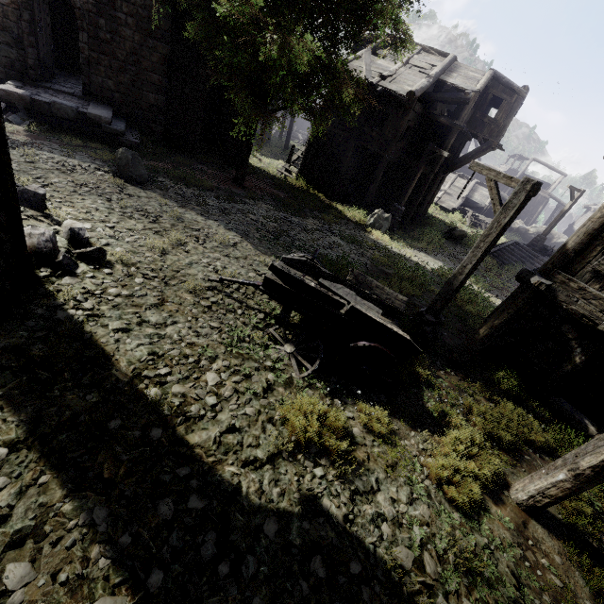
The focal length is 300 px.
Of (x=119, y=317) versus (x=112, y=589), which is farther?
(x=119, y=317)

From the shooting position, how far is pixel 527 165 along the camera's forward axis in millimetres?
43562

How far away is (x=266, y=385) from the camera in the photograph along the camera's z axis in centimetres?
469

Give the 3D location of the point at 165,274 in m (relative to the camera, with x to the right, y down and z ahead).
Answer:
(-2.78, -0.57, 6.16)

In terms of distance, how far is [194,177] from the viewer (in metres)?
12.5

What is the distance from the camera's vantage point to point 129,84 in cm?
1390

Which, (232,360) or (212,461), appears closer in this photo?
(212,461)

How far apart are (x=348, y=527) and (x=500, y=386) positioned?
6.36 m

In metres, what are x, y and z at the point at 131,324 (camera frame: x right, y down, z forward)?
(-2.62, 0.34, 4.64)

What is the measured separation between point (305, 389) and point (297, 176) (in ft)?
60.2

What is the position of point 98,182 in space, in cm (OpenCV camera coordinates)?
(-600, -352, 891)

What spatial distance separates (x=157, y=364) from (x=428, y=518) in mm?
4137

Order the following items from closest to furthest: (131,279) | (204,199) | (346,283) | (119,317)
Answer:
(119,317), (131,279), (346,283), (204,199)

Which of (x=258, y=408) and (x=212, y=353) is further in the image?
(x=212, y=353)

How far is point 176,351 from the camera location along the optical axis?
4512 mm

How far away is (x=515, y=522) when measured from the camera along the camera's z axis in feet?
14.6

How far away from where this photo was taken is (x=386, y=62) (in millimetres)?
17844

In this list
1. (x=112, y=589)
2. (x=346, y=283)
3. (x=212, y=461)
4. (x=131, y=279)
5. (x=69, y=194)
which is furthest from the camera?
(x=69, y=194)

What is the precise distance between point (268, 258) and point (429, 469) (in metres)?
6.48

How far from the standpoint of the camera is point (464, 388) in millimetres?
7027

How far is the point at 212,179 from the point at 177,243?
7.84m

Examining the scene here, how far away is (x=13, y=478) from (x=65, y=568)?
0.91m

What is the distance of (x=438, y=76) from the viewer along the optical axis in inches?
668
